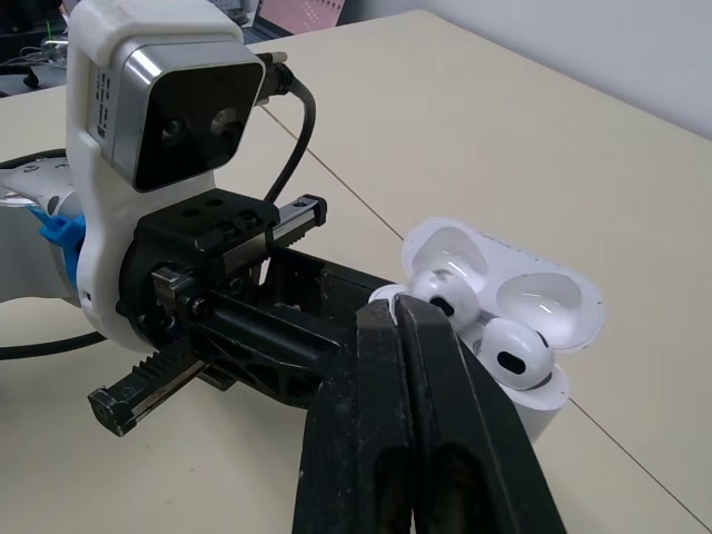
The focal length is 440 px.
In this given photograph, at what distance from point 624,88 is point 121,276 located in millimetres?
641

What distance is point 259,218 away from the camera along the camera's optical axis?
14.6 centimetres

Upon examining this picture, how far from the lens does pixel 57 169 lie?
0.587 ft

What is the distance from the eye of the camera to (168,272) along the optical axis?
0.426 feet

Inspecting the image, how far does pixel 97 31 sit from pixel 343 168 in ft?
1.09

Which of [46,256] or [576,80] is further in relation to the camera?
[576,80]

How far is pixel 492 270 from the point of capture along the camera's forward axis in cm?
10.7

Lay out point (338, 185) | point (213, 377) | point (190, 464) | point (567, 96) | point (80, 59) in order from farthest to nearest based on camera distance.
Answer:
point (567, 96)
point (338, 185)
point (190, 464)
point (213, 377)
point (80, 59)

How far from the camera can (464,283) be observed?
108 millimetres

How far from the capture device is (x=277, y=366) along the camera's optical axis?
0.11 metres

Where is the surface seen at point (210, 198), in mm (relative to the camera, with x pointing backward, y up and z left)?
(-153, 25, 52)

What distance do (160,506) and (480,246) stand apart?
211mm

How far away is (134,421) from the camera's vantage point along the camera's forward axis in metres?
0.12

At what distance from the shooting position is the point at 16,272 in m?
0.18

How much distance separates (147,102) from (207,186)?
54 mm

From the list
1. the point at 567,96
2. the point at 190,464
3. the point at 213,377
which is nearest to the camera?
the point at 213,377

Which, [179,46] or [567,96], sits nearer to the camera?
[179,46]

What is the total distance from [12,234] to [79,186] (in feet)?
0.22

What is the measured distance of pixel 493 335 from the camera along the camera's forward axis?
97mm

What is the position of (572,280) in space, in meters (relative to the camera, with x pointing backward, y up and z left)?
(-0.098, -0.003, -0.048)

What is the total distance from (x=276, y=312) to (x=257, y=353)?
0.045 feet

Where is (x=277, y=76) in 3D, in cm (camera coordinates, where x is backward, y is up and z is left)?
(-15.7, 7.1, 3.0)

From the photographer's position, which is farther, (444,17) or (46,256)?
(444,17)
